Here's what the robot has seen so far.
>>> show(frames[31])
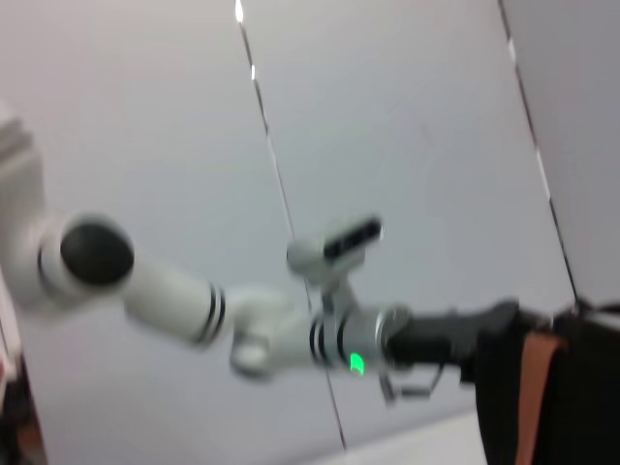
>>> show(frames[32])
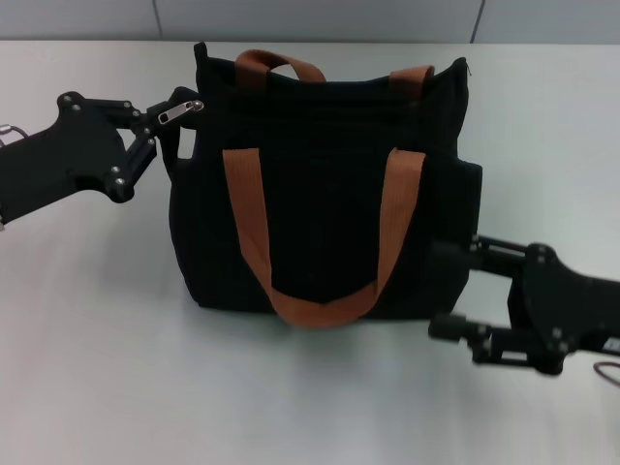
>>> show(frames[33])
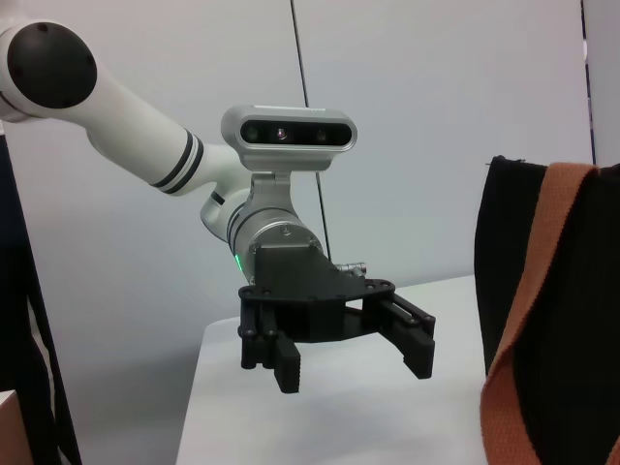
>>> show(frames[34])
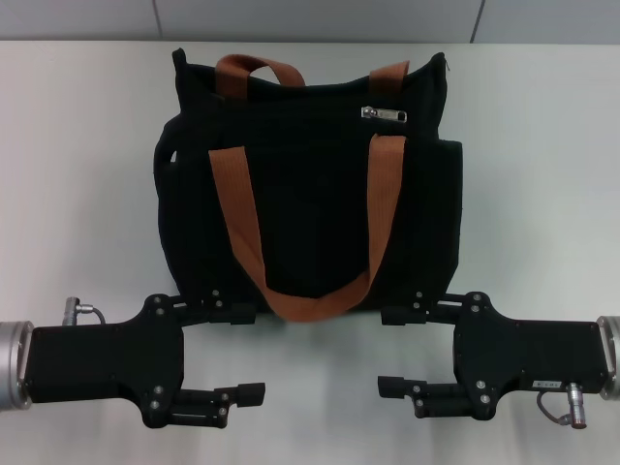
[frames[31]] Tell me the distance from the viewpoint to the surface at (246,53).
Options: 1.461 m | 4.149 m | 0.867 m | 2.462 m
0.867 m
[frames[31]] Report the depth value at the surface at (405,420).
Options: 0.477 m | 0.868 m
0.868 m
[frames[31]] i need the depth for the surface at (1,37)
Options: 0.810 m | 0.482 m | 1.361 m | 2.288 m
0.810 m
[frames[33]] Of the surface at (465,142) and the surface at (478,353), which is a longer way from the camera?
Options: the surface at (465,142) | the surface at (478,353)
the surface at (465,142)
